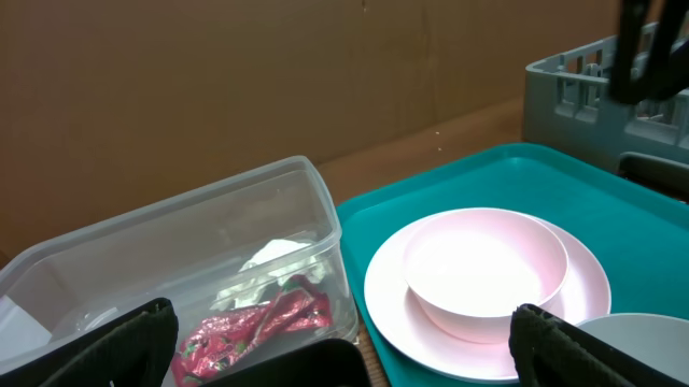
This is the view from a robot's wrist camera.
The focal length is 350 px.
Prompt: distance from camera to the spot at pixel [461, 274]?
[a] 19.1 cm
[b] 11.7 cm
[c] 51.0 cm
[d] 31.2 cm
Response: [d]

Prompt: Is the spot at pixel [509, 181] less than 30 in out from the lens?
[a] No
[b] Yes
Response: [b]

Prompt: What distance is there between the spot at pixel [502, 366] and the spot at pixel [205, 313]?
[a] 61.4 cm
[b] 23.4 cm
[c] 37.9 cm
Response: [b]

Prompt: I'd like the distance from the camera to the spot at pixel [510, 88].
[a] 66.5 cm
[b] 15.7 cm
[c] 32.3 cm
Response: [a]

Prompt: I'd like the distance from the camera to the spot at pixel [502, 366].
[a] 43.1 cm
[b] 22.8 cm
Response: [b]

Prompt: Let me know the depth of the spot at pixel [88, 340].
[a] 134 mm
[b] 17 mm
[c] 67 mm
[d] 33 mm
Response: [c]

